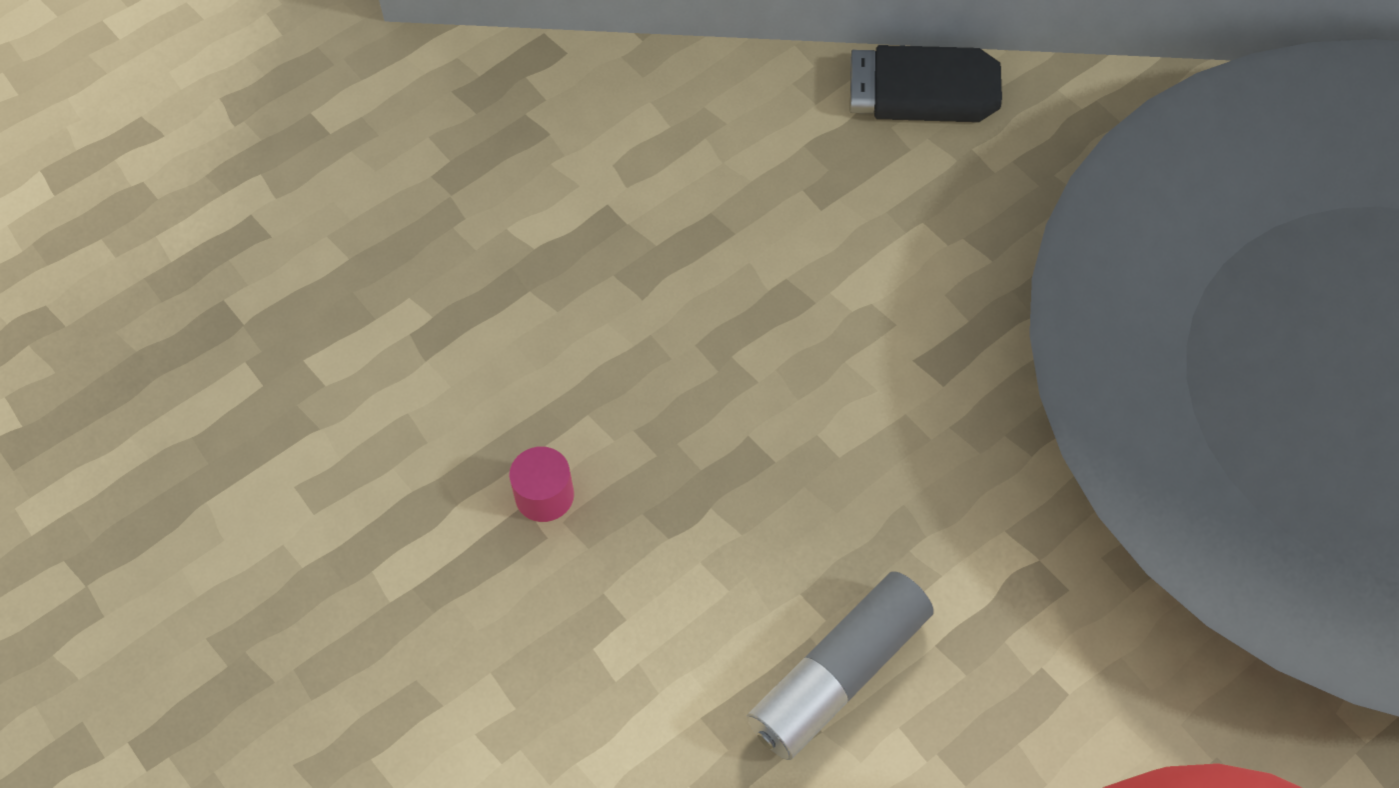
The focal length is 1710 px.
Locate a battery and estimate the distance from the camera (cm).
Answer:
(840,665), 39.1 cm

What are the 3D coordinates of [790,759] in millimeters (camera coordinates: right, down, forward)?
(21, 83, 389)

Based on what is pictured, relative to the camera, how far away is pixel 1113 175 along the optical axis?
45.3cm

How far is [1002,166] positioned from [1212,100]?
59 mm

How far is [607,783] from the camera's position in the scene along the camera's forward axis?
1.290 ft

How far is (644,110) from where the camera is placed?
494 millimetres

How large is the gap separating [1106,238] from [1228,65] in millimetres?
66

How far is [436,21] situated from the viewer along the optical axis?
0.512m

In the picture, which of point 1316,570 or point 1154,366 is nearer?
point 1316,570

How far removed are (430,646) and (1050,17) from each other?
9.81 inches

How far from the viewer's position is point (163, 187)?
0.484 m

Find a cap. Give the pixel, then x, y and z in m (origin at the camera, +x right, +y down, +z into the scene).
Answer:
(542, 484), at (-0.039, 0.022, 0.419)

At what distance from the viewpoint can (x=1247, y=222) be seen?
0.462 meters

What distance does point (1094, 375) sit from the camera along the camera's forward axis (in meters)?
0.427

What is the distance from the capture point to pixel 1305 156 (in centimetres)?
46.8

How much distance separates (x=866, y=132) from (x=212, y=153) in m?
0.188

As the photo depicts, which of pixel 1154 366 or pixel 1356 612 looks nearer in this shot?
pixel 1356 612

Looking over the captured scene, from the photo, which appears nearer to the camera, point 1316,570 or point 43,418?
point 1316,570

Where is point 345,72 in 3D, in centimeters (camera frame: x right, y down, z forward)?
(-10.5, -9.5, 50.4)
